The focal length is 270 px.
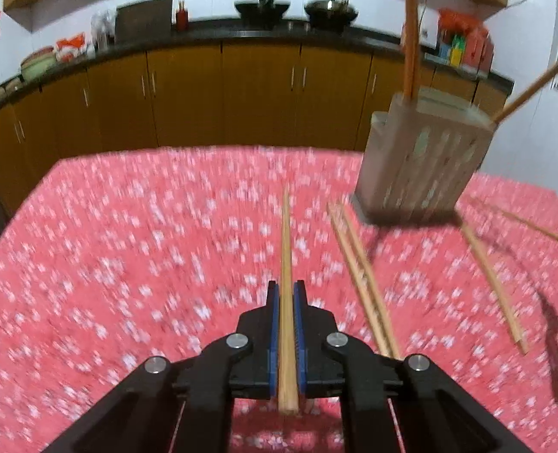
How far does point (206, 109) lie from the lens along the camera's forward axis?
124.2 centimetres

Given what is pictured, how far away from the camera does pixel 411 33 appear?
12.5cm

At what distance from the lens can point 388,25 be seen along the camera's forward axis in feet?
4.52

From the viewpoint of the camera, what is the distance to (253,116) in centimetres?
130.5

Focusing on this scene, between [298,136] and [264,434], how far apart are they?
1.44 m

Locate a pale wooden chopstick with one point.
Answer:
(286, 237)

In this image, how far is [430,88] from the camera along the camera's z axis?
1.21 metres

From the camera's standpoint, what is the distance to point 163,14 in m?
1.18

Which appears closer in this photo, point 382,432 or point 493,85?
point 382,432

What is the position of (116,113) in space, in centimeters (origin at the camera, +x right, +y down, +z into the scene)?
(-89.5, -61.8, 115.7)

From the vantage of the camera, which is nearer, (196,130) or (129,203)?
(129,203)

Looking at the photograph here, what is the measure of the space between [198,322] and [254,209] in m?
0.14

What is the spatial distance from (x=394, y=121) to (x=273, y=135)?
1274 mm

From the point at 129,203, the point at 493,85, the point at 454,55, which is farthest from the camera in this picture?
the point at 454,55

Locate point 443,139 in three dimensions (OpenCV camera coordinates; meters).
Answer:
(0.154, -0.082, 0.204)

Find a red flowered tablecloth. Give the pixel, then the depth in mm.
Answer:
(115,267), 218 mm

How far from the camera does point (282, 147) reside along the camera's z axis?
1.46 m

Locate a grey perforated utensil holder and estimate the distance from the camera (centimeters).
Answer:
(420, 159), 22.2 centimeters

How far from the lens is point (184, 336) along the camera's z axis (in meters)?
0.18

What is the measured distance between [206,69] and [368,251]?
1233 millimetres
